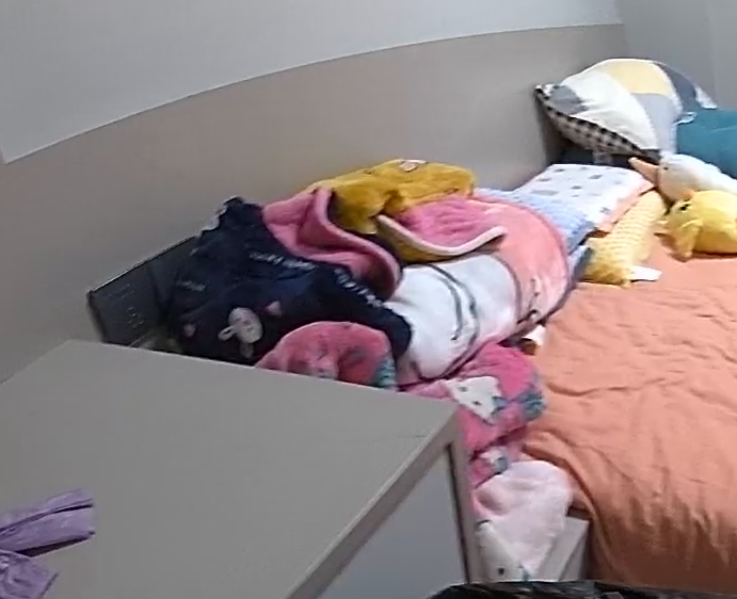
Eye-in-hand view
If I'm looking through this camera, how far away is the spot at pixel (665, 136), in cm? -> 165.2
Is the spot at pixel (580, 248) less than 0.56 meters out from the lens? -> no
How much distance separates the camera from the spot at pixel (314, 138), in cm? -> 102.2
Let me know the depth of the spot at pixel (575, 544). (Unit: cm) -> 69.5
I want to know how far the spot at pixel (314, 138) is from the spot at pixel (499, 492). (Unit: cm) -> 61.7
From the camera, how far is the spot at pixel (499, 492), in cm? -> 69.5
